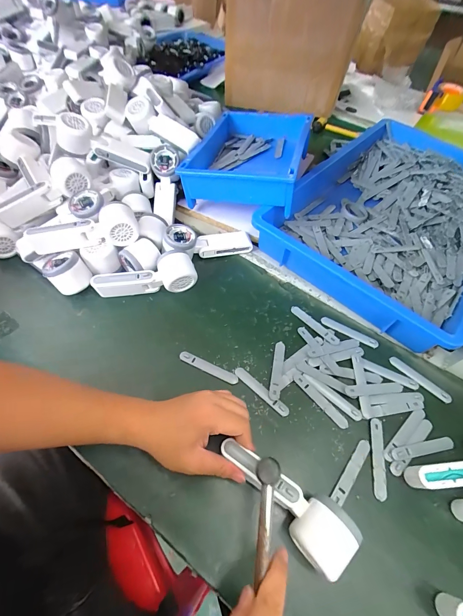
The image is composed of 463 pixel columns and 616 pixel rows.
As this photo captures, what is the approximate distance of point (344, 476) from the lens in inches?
14.23

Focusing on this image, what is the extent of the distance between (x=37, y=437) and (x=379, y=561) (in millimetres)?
399

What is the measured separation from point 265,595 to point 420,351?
392mm

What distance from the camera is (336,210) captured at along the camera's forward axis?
639 millimetres

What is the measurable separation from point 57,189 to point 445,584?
2.557 feet

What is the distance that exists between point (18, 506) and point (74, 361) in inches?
7.58

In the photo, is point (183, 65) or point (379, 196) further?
point (183, 65)

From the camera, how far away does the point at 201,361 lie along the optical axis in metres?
0.446

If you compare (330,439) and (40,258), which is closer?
(330,439)

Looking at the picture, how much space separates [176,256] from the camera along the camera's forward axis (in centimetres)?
49.4

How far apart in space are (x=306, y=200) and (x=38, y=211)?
576mm

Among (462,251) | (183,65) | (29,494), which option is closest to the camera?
(29,494)

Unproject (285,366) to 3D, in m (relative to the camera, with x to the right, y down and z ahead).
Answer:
(0.083, 0.090, 0.444)

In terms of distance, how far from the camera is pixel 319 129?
870 millimetres

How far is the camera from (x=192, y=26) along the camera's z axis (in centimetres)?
128.4

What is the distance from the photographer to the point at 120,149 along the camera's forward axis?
57.5 cm

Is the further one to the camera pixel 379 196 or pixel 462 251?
pixel 379 196

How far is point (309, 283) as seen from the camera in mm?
538

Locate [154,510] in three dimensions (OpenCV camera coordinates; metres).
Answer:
(-0.090, 0.237, 0.336)

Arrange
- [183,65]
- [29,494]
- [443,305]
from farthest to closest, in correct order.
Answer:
[183,65], [443,305], [29,494]

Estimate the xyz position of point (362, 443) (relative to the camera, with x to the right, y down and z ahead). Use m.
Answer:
(0.176, 0.183, 0.386)

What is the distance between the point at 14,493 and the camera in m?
0.383

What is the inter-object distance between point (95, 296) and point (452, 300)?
0.616 m
